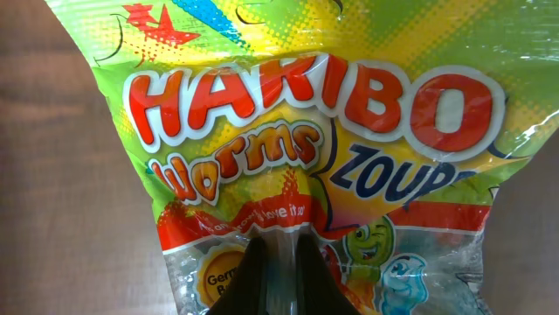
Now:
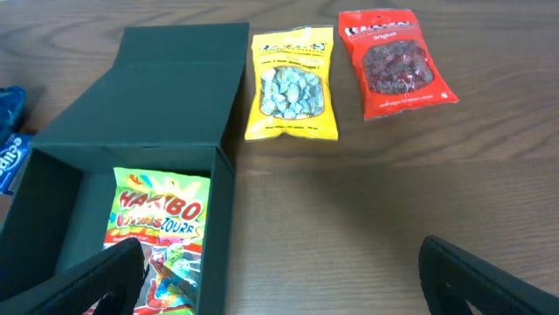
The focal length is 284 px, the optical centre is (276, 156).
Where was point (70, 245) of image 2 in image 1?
out of view
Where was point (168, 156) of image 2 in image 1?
out of view
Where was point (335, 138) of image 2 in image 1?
out of view
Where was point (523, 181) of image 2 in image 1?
out of view
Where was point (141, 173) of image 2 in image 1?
out of view
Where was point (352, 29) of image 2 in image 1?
out of view
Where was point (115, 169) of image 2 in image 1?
out of view
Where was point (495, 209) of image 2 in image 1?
out of view
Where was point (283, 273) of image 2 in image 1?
out of view
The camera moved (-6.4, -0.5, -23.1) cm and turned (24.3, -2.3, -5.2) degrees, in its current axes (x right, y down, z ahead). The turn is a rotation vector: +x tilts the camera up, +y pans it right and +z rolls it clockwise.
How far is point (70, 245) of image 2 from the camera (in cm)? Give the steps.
In image 1: out of view, so can't triangulate
Depth ≈ 32.5 cm
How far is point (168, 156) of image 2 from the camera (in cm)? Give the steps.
In image 1: out of view, so can't triangulate
Depth ≈ 29.6 cm
